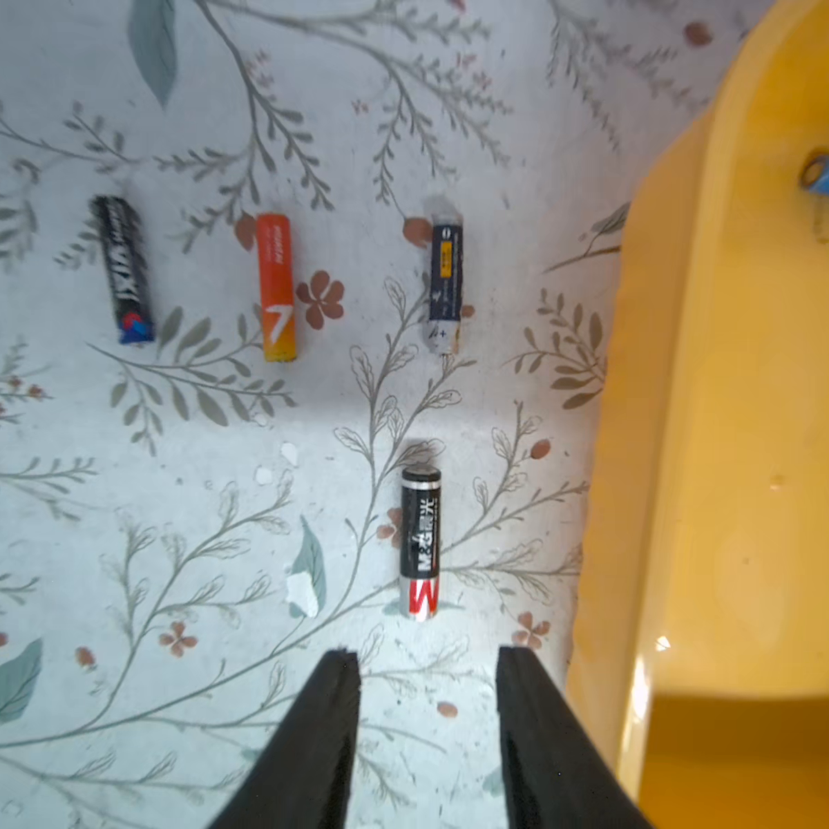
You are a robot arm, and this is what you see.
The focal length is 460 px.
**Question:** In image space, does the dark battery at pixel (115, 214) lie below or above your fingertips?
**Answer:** In the camera image, the dark battery at pixel (115, 214) is above the fingertips.

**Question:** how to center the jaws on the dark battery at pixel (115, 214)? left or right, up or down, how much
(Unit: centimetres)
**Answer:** Move the gripper 10.1 centimetres left and 7.4 centimetres up.

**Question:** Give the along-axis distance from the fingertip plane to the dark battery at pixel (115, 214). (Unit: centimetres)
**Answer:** 9.3 centimetres in the pointing direction.

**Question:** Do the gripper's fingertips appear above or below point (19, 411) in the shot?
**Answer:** The gripper's fingertips appear below point (19, 411) in the shot.

